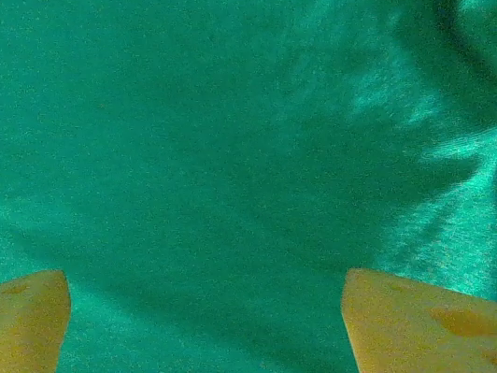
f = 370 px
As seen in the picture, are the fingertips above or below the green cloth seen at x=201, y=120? below
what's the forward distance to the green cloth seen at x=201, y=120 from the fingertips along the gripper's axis 7.8 cm
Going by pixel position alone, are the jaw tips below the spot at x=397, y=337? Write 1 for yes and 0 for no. 0
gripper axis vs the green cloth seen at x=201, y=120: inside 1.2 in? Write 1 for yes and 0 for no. 1
